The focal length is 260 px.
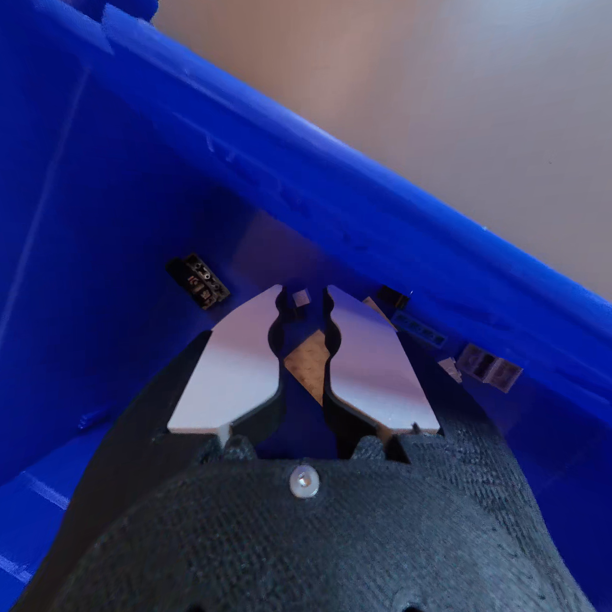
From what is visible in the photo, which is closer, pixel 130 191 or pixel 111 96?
pixel 111 96

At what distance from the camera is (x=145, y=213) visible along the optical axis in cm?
11.7

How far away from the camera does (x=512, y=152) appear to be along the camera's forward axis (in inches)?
5.08

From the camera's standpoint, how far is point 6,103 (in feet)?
0.208

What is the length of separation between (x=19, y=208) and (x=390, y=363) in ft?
0.403

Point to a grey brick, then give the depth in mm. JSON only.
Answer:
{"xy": [486, 366], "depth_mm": 138}

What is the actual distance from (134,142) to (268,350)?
9.2 cm

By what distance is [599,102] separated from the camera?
0.121m

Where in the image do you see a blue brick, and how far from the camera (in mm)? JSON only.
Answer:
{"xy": [418, 329], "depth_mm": 144}

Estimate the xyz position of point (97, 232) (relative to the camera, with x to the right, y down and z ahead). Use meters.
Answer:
(-0.083, -0.029, 0.102)

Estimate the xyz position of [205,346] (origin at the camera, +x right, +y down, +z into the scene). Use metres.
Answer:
(-0.034, 0.014, 0.087)

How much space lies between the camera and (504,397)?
14.7 centimetres

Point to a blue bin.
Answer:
(298, 185)

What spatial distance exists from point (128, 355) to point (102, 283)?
0.220ft

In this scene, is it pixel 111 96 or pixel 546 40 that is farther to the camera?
pixel 546 40

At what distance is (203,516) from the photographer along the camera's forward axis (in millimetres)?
45

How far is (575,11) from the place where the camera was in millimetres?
116

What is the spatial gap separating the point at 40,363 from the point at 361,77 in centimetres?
20.4

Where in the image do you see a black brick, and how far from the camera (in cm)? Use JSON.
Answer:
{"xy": [198, 281], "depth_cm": 15.3}

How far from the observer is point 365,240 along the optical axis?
0.261ft

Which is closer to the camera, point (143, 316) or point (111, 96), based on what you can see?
point (111, 96)
